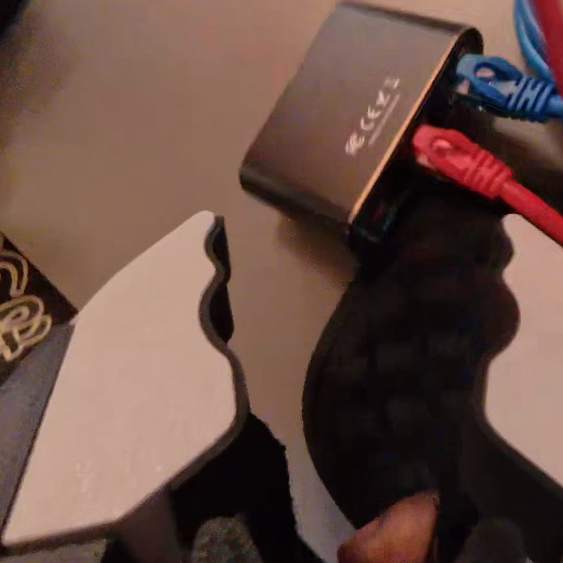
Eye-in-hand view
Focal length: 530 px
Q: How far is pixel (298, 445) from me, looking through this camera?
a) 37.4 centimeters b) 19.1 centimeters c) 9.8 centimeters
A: b
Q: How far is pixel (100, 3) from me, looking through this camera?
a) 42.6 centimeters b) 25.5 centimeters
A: b
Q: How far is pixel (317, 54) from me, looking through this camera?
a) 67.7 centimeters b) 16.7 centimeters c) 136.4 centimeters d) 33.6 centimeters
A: b
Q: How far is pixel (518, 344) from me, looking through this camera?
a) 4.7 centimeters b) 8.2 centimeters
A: b
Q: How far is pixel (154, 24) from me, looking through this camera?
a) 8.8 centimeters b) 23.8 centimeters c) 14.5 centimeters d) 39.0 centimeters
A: b
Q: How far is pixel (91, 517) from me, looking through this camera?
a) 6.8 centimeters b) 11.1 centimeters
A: a
